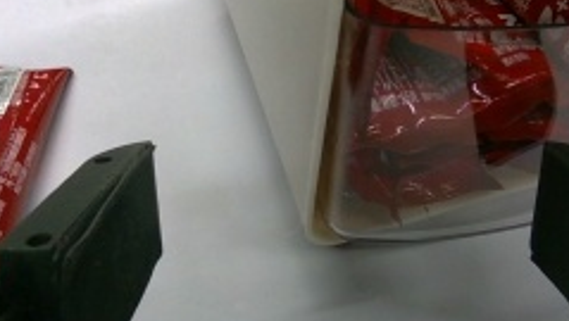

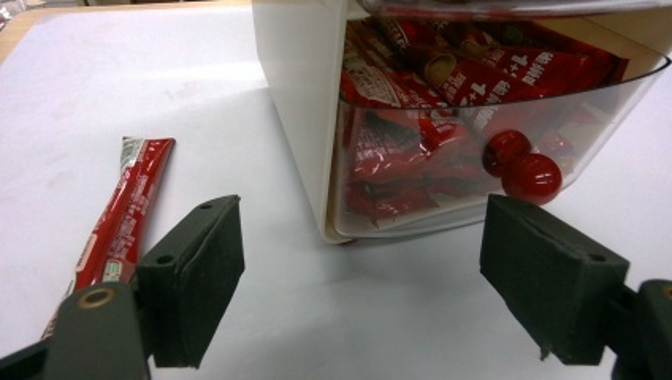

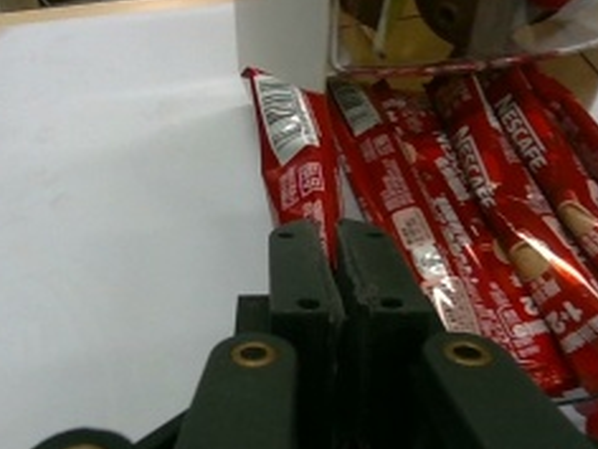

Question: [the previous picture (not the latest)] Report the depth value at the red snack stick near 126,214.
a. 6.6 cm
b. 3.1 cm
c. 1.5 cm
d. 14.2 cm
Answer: d

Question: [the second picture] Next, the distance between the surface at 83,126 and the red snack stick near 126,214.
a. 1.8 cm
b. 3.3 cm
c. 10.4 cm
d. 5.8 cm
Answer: c

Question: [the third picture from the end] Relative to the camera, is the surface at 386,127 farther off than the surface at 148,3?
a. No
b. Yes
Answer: a

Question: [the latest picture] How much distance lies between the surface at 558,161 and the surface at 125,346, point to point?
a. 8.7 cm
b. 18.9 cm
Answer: b

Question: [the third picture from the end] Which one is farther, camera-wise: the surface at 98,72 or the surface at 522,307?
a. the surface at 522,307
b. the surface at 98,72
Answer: b

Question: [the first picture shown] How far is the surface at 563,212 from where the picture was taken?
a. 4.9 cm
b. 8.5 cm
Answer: b

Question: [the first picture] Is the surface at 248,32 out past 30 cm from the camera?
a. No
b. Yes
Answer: a

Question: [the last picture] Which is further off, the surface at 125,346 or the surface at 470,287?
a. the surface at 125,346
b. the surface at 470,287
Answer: a

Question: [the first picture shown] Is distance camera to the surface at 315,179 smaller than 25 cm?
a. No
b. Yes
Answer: b

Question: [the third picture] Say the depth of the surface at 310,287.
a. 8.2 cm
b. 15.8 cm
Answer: a

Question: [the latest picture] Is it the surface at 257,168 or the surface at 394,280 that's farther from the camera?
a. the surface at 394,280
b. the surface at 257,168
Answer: b

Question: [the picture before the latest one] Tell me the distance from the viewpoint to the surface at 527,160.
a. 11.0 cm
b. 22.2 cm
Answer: a

